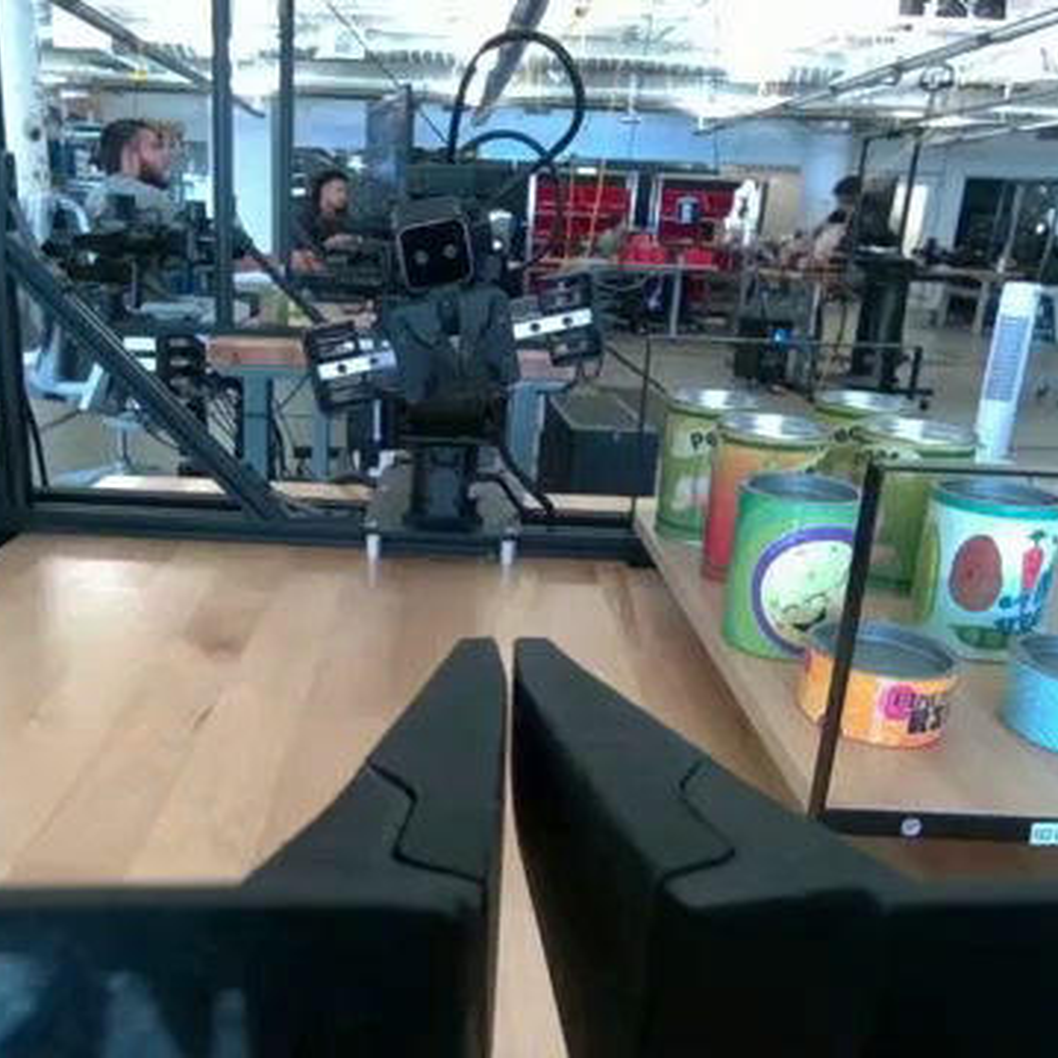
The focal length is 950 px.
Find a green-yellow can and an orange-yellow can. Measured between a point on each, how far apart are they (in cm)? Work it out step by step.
Green-yellow can: pixel (686, 439), depth ≈ 66.2 cm
Orange-yellow can: pixel (894, 709), depth ≈ 40.1 cm
Offset across the image ≈ 13.9 cm
Depth offset = 66.2 − 40.1 = 26.1 cm
Straight-line distance = √(offset across the image² + depth offset²) = √(13.9² + 26.1²) = 29.6 cm
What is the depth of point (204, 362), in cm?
212.5
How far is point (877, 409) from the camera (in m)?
0.669
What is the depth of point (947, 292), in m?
5.008
